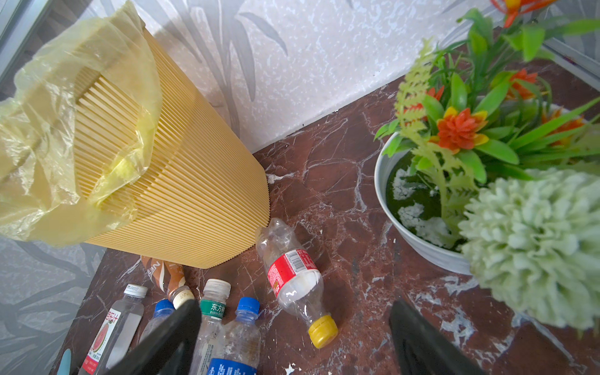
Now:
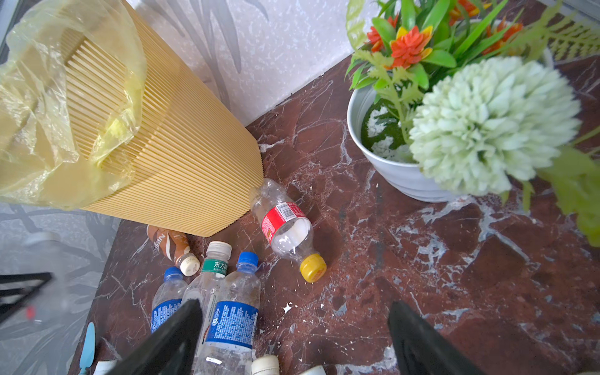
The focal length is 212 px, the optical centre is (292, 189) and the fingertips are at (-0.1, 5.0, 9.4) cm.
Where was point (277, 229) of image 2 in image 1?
[286, 282]
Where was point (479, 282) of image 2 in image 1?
out of view
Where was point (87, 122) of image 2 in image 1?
[90, 160]
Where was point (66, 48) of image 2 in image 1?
[80, 87]
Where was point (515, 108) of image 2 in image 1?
out of view
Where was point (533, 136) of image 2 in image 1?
out of view
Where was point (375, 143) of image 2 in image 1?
[402, 208]
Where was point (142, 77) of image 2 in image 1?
[156, 115]
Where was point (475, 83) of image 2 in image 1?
[561, 206]
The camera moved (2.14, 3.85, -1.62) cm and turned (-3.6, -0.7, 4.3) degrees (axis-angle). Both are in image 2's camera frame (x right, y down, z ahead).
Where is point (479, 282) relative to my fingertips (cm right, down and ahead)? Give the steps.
Same point in image 1: out of view, so can't triangulate
Depth ~ 19.1 cm
Right of the camera ~ 17.0 cm
Down from the camera ~ 7.8 cm
From the fingertips = (right, down, depth) - fingertips = (17.0, 7.8, 19.1) - (-0.1, 5.0, 9.4) = (17.1, 2.8, 9.7) cm
Would closing now pinch that exact spot? no
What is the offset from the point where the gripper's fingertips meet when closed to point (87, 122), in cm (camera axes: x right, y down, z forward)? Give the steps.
Same point in image 1: (90, 160)
Lens distortion: small
With the camera's turn undone = (90, 160) rotated by (3.6, 0.7, -4.3) degrees = (91, 162)
Disparity in y = 162 - 122 = 40 px
Pixels from centre = 162 - 189 = -27 px
Depth = (focal length * move down - pixels from centre * move ahead) / disparity = (212 * 3.85 - (-27) * (-1.62)) / 40 = (816.2 - 43.74) / 40 = 772.46 / 40 = 19.3 cm
Right of the camera ~ -18.7 cm
Down from the camera ~ -5.8 cm
From the fingertips = (right, down, depth) - fingertips = (-18.7, -5.8, 19.3) - (-0.1, 5.0, 9.4) = (-18.6, -10.8, 9.9) cm
Would closing now pinch that exact spot? no
